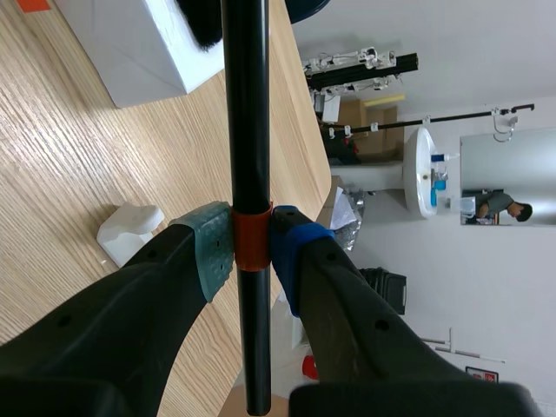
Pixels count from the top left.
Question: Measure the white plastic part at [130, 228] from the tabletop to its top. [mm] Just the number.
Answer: 55

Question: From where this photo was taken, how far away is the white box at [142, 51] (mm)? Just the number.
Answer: 233

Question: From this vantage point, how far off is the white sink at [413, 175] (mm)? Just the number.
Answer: 2022

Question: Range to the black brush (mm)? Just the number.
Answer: 244

